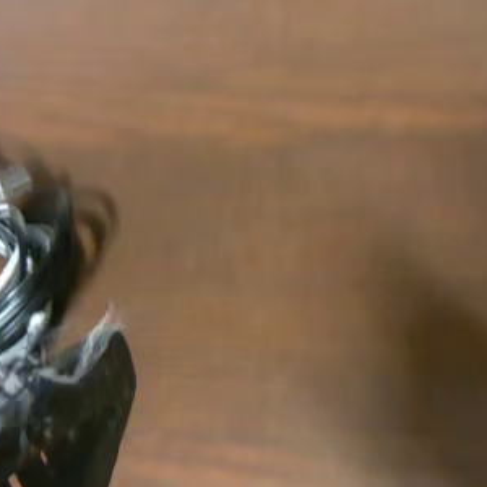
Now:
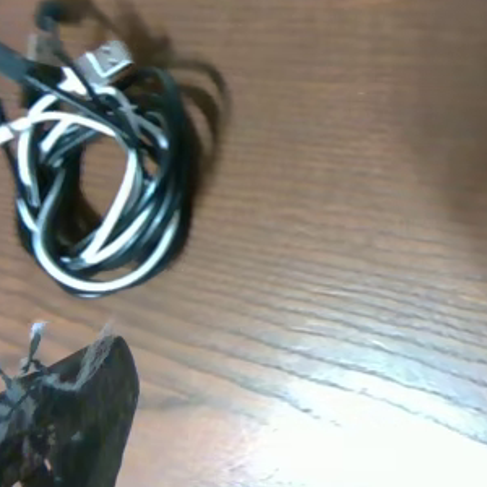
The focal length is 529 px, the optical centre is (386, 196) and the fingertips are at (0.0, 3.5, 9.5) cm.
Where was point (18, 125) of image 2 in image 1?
out of view
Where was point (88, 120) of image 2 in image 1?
out of view
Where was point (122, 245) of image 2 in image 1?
out of view
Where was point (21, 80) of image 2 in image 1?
out of view
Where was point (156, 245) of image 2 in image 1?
[23, 333]
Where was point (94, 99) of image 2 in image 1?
out of view
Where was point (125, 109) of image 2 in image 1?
[18, 218]
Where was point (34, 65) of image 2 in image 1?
out of view
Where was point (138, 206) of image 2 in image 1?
[12, 295]
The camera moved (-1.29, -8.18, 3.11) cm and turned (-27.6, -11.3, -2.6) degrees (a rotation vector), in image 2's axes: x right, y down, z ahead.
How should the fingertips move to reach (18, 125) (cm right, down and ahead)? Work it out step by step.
Same point in image 1: out of view, so can't triangulate
Depth by eye ≈ 21.7 cm
Right of the camera ≈ -15.3 cm
Down from the camera ≈ -3.0 cm
Offset = (right, down, depth) - fingertips = (-15.3, -3.0, 21.7) - (0.0, 3.5, 9.5) = (-15.3, -6.5, 12.2) cm
Would closing now pinch that exact spot? no
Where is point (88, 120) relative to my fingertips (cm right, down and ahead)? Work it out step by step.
Same point in image 1: out of view, so can't triangulate
Depth by eye ≈ 22.0 cm
Right of the camera = (x - centre x) * depth / focal length = (88 - 386) * 22.0 / 529 = -12.4 cm
Down from the camera = (y - centre y) * depth / focal length = (120 - 196) * 22.0 / 529 = -3.2 cm
Offset = (right, down, depth) - fingertips = (-12.4, -3.2, 22.0) - (0.0, 3.5, 9.5) = (-12.4, -6.7, 12.5) cm
Would closing now pinch that exact spot? no
